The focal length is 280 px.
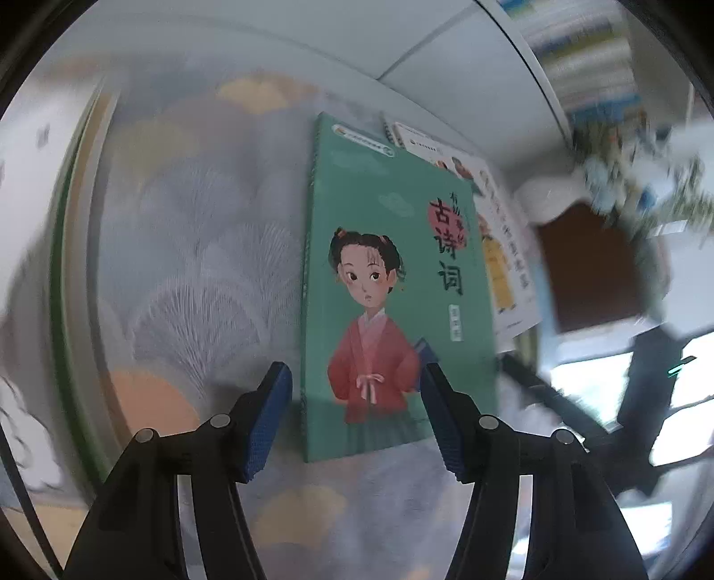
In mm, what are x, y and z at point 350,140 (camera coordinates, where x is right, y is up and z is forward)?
(-3, 115, 176)

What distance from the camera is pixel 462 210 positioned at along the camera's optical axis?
0.730 ft

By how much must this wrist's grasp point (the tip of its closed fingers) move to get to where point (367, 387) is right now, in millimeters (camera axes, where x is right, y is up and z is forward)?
(7, -10, 6)

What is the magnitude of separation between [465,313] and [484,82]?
0.321 metres

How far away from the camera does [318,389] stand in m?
0.122

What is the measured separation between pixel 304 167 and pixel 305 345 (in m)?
0.104

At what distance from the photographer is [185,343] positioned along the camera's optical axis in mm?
95

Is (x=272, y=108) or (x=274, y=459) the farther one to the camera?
(x=272, y=108)

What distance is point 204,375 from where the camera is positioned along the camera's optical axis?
0.317 ft

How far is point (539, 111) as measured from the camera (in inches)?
11.28

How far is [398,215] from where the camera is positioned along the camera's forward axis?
177 mm

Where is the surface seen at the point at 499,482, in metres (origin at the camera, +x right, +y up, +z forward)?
(0.036, -0.046, 0.050)

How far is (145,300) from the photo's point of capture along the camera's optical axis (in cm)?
8.7

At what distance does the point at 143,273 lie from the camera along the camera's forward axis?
0.290ft

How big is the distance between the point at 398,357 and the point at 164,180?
0.509 feet

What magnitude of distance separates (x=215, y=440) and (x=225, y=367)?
4.3 cm

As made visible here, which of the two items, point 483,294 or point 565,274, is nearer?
point 483,294

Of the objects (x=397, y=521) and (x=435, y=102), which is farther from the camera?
(x=435, y=102)

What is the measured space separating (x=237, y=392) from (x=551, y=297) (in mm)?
632

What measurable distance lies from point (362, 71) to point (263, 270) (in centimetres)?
27.9

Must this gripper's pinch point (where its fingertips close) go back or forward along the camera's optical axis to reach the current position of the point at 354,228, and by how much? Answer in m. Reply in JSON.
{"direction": "forward", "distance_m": 0.024}

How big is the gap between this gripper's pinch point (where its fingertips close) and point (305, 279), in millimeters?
50

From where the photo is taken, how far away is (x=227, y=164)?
0.121 meters

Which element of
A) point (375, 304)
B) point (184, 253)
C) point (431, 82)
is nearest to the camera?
point (184, 253)

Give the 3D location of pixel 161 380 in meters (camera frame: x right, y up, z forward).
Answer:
(-0.076, -0.032, 0.085)

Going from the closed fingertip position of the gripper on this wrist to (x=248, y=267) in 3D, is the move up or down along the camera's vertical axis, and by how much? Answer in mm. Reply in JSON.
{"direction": "up", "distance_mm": 49}

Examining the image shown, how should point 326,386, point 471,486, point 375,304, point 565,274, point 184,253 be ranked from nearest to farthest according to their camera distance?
point 184,253, point 326,386, point 375,304, point 471,486, point 565,274
